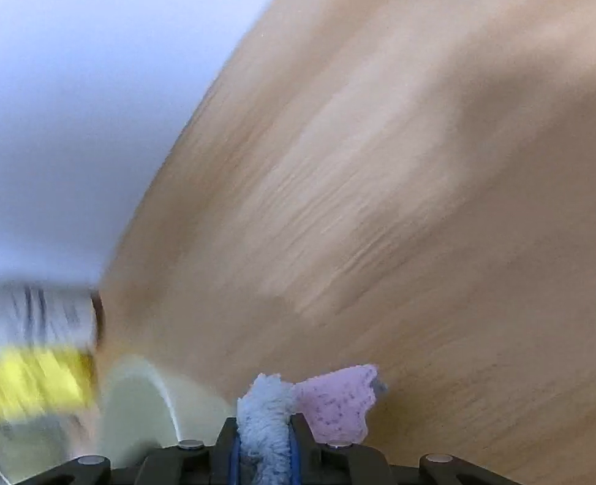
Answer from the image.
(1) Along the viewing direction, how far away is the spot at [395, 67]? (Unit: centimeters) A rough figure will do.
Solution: 25 centimeters.
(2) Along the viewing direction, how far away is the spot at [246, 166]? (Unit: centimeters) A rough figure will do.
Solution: 36 centimeters.
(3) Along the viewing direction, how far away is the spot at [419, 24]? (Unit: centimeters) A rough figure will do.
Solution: 24 centimeters.
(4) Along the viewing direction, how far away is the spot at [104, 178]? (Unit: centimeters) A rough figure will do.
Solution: 45 centimeters.
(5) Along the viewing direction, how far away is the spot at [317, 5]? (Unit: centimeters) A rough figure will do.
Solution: 32 centimeters.
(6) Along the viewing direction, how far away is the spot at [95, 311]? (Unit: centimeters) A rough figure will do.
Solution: 56 centimeters.
